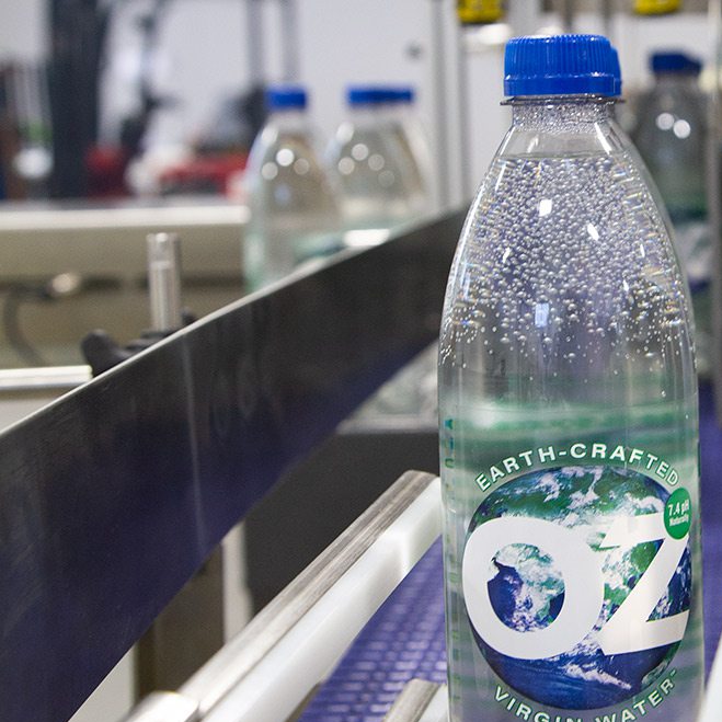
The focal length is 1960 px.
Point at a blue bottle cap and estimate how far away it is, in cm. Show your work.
Pixel: (561, 67)
Edges: (504, 65), (618, 67)
Span in the image = sqrt((618 - 504)^2 + (67 - 65)^2) = 114 px
True span: about 3.2 cm
Depth = focal length * true span / span in the image = 1960 * 3.2 / 114 = 55.0 cm
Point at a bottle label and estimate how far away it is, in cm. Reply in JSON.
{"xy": [580, 576], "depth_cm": 53.0}
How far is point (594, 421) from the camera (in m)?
0.55
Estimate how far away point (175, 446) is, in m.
0.61
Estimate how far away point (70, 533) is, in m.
0.54
